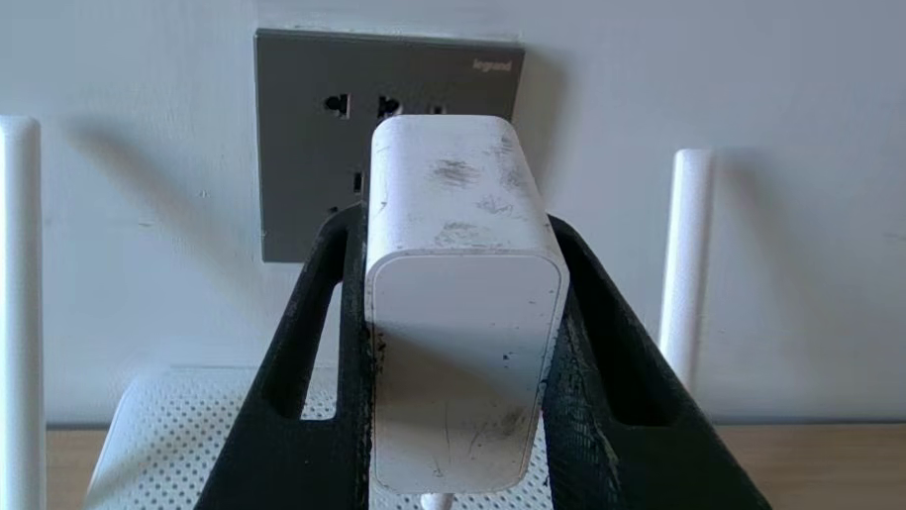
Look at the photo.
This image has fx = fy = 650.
[request] On which side should I place a label so it stays clear of the router, left or right?
[reply] right
[request] An arrow drawn on the photo from the adapter to the router points which way horizontally, left or right?
[reply] left
[request] Suppose someone at the camera is told the wall socket is leftward of the adapter. Were they told the truth?
[reply] yes
[request] If an ultrasonic sensor beside the lens pinged both, which echo would return first: the adapter or the router?
[reply] the adapter
[request] A graduated filter darkens the photo progressively toward its top edge. Which of the router or the wall socket gets darkened more?
[reply] the wall socket
